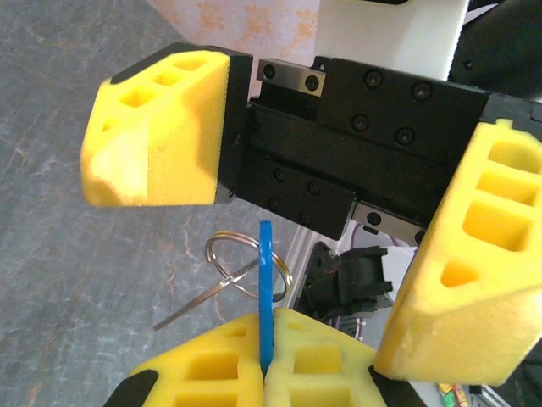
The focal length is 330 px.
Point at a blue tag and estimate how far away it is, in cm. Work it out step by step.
Location: (266, 231)
Edges: (265, 221), (265, 372)
Size in pixels = 372 - 221 = 151 px
Real size ~ 2.9 cm
Depth = focal length * real size / size in pixels = 330 * 2.9 / 151 = 6.3 cm
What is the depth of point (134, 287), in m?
0.379
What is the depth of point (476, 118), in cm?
10.1
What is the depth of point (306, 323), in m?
0.081
